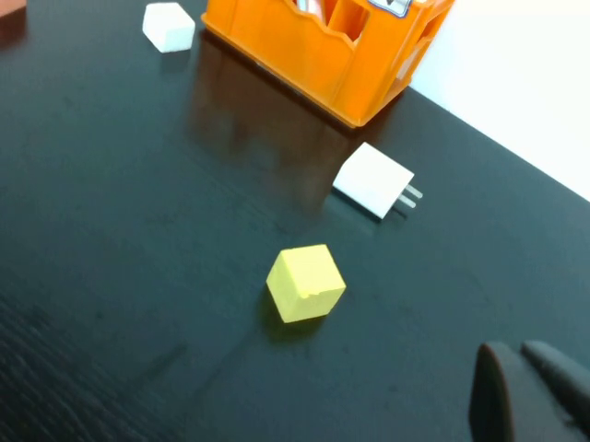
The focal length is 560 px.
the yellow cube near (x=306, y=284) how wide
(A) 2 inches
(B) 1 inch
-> (A)
